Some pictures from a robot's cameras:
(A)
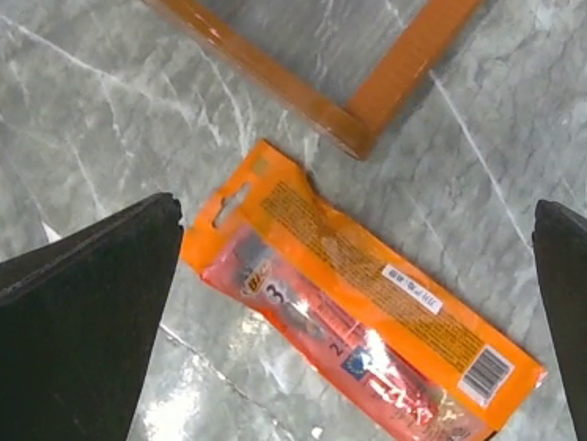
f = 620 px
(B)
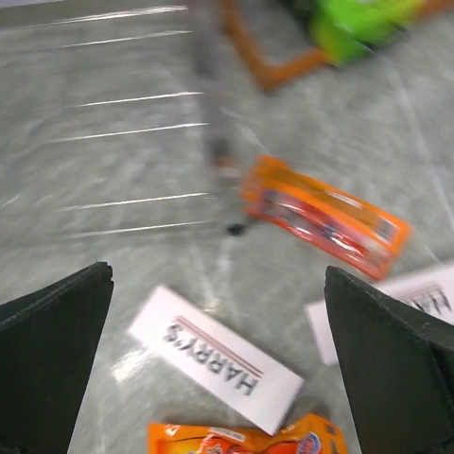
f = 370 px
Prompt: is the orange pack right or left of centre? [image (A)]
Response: right

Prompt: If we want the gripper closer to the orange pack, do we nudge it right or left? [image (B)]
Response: right

